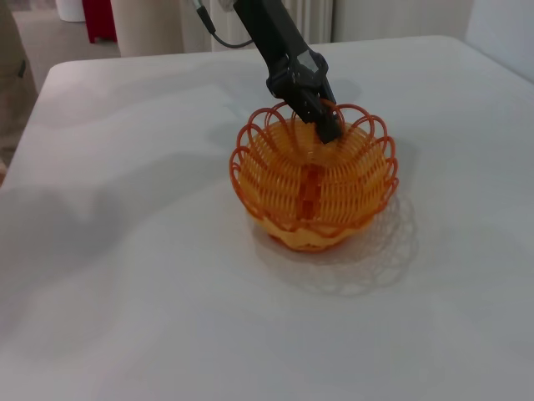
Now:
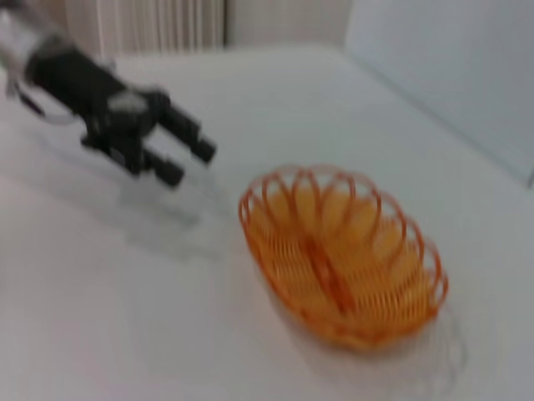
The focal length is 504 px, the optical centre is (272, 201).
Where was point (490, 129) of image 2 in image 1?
out of view
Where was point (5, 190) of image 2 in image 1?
[134, 164]
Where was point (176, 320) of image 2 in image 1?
[294, 287]
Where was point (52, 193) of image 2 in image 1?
[176, 168]
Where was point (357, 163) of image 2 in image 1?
[485, 150]
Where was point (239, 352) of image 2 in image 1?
[360, 323]
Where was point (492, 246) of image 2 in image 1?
out of view
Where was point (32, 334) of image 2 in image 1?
[158, 289]
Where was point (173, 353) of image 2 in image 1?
[291, 318]
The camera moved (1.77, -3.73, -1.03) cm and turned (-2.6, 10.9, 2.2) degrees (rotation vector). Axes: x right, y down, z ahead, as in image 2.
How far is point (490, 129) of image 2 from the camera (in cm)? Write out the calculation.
Same point in image 1: out of view, so can't triangulate
Depth by eye ≈ 55.9 cm
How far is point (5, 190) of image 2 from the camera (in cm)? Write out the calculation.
Same point in image 1: (134, 164)
Lens distortion: small
Without the rotation = (134, 164) rotated by (2.6, -10.9, -2.2) degrees = (21, 145)
Shift in y = 145 - 190 = -45 px
Pixels from centre = 145 - 201 = -56 px
Depth = (focal length * move down - pixels from centre * move ahead) / shift = (504 * (-3.73) - (-56) * (-1.03)) / (-45) = (-1879.92 - 57.68) / (-45) = -1937.6 / (-45) = 43.1 cm
